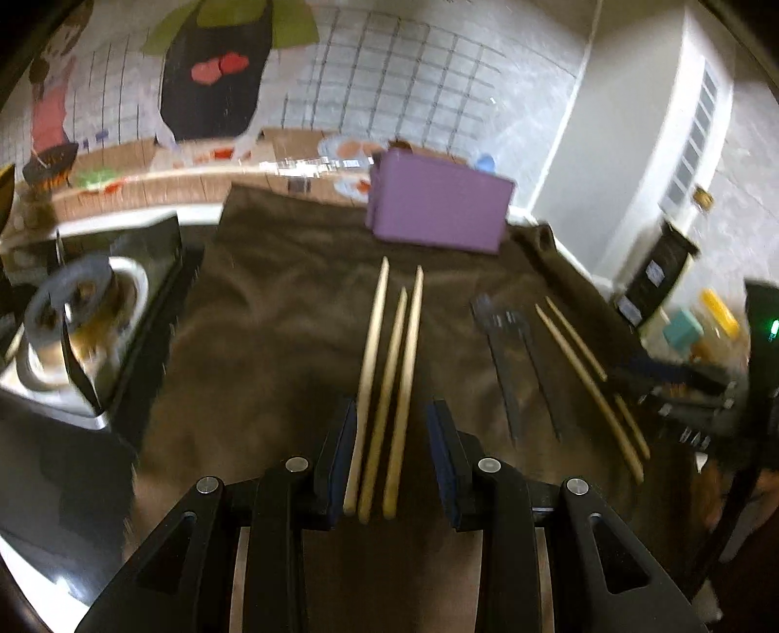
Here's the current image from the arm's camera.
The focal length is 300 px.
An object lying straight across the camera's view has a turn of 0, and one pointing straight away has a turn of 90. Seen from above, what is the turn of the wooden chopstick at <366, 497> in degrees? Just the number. 83
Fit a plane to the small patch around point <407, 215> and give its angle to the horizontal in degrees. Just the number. 79
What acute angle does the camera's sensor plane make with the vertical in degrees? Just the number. 42
